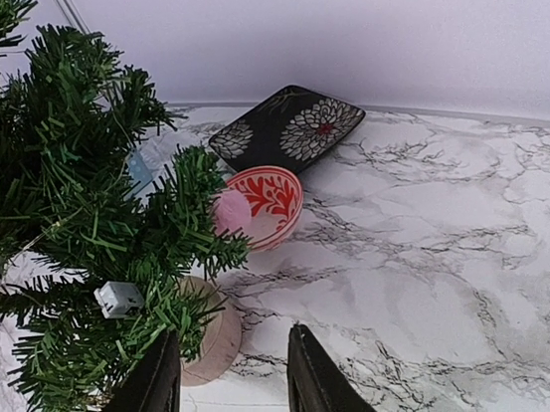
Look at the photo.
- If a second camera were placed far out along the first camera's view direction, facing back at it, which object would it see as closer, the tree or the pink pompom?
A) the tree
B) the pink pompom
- B) the pink pompom
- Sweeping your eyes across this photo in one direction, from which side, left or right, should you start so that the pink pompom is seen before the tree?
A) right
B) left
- A) right
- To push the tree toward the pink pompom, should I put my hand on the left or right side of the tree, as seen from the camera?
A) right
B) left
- B) left
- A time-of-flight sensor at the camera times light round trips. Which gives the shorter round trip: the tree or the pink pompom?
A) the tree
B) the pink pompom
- A) the tree
